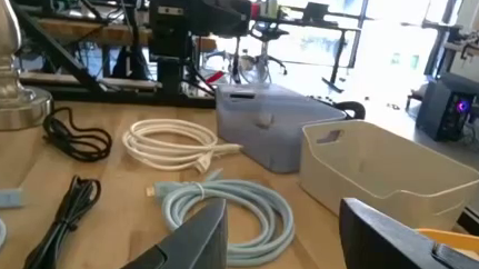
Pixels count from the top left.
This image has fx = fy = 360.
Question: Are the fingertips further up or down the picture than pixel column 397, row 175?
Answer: The fingertips are further down in the picture.

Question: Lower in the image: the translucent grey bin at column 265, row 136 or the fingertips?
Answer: In the image, the fingertips appear lower than the translucent grey bin at column 265, row 136.

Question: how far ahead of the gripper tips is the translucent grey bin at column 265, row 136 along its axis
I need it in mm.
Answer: 415 millimeters.

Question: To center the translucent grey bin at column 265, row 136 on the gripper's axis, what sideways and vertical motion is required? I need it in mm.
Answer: 1 millimeter right, then 103 millimeters down.

